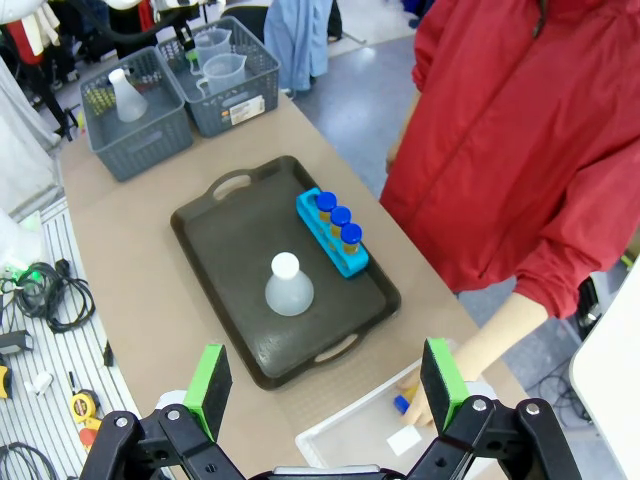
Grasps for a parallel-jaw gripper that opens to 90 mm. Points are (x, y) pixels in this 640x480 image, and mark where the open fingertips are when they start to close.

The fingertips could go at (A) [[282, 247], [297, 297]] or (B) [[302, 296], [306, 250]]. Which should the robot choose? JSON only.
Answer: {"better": "A", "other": "slips"}

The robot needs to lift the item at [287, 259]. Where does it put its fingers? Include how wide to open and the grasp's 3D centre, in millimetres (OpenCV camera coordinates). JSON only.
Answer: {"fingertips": [[267, 275], [305, 268]], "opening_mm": 57, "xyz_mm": [-50, 37, 529]}

